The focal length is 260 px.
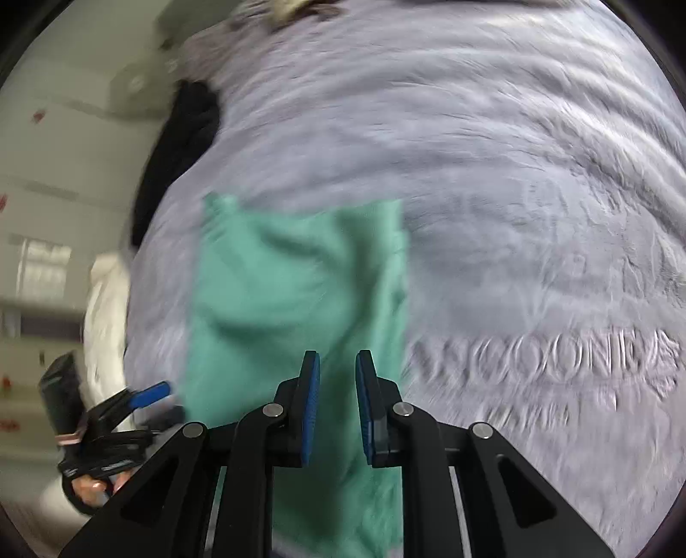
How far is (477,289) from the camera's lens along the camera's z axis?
16.8 centimetres

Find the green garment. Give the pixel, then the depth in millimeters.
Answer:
[299,300], 214 millimeters

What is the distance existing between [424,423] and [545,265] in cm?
15.2

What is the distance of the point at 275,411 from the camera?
78 mm

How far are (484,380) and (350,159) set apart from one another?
21.6 centimetres

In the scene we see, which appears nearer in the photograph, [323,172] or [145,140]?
[323,172]

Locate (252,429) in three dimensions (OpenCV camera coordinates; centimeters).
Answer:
(-2.6, 4.1, 6.8)

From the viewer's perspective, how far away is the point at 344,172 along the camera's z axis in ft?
0.755

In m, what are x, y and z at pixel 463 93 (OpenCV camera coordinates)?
(0.120, -0.194, 0.184)

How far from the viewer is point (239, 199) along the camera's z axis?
1.054 ft

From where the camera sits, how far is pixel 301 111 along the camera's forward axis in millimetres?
282

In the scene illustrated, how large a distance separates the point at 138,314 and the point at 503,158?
2.349 ft

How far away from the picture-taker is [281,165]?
0.284 meters

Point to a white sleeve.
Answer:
(104,322)

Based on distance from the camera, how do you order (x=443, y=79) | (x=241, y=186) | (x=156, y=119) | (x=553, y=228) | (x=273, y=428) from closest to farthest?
(x=273, y=428) → (x=553, y=228) → (x=443, y=79) → (x=241, y=186) → (x=156, y=119)

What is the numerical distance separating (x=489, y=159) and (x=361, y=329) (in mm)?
172

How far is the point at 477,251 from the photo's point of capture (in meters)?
0.173

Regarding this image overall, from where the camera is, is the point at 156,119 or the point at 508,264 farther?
the point at 156,119

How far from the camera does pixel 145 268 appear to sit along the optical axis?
1.636ft
